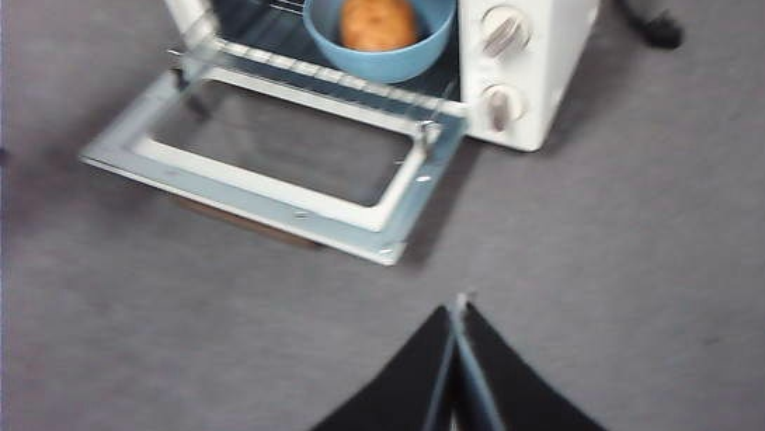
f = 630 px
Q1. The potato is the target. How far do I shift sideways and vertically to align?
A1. 2.4 inches to the left / 0.9 inches up

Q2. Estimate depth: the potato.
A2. 19.3 inches

